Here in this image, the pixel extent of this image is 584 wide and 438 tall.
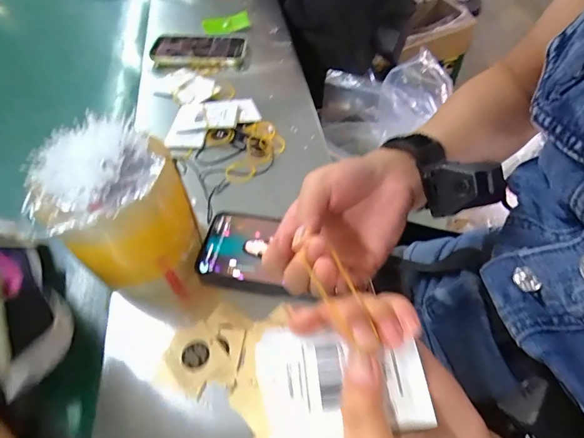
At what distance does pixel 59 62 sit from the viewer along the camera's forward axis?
4.104 ft

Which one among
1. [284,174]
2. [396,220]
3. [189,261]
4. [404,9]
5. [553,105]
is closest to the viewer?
[553,105]

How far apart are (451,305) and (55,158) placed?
0.351 meters

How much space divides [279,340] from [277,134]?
0.333m

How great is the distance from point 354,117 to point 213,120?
1.166 feet

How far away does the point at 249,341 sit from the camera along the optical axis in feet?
1.015

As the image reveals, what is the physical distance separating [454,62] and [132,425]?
1458 millimetres

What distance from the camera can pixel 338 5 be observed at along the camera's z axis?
0.754m

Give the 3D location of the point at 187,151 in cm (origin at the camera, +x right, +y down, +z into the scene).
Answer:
(-13.2, -8.5, 47.2)

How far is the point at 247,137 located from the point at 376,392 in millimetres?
360

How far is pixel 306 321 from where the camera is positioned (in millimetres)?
189

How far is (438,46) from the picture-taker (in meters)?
1.287

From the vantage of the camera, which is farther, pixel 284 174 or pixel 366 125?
pixel 366 125

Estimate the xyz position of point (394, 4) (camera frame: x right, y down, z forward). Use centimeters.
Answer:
(21.4, -44.5, 77.9)

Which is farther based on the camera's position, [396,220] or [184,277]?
[184,277]

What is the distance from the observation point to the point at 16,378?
0.279m

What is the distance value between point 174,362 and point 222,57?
0.455m

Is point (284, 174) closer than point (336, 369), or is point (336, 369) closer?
point (336, 369)

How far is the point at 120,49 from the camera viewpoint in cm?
131.6

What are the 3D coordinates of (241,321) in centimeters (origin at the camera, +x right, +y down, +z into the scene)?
(-4.4, 8.9, 32.6)

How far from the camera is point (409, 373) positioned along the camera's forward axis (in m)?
0.186

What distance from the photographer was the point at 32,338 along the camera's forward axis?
0.960 feet

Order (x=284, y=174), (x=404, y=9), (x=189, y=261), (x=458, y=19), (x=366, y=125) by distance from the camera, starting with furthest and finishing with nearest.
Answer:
(x=458, y=19), (x=404, y=9), (x=366, y=125), (x=284, y=174), (x=189, y=261)
